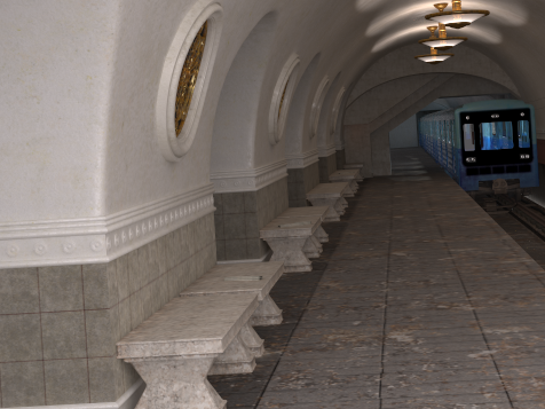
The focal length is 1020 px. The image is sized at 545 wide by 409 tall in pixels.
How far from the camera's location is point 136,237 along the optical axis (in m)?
6.49

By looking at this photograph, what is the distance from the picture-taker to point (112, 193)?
236 inches

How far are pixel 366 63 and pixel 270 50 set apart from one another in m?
16.6

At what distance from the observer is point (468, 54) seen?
2945cm

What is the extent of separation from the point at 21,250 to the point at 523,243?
17447 mm

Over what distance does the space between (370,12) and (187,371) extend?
40.6ft

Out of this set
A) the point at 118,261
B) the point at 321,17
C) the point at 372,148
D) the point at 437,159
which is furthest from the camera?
the point at 437,159

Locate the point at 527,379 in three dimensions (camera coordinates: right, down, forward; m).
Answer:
(1.59, 1.09, 6.32)

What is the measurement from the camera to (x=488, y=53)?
1117 inches

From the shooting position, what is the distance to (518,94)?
96.4 ft

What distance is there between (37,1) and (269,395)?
2.78m

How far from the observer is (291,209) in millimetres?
14763

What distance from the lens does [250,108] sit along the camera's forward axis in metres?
11.6

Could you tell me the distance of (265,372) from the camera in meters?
7.09

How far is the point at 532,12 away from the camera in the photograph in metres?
18.3

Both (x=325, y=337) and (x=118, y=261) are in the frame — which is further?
(x=325, y=337)

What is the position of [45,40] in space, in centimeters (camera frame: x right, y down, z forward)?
(-122, -89, 556)

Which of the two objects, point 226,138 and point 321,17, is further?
point 321,17

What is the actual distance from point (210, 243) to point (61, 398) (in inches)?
123

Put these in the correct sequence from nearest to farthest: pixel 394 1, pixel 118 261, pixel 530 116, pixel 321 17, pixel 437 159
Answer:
pixel 118 261
pixel 321 17
pixel 394 1
pixel 530 116
pixel 437 159

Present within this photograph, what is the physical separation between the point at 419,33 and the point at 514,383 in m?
21.2

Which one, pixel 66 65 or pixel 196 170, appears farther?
pixel 196 170

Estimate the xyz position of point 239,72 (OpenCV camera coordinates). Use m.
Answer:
(-0.37, -1.48, 11.40)
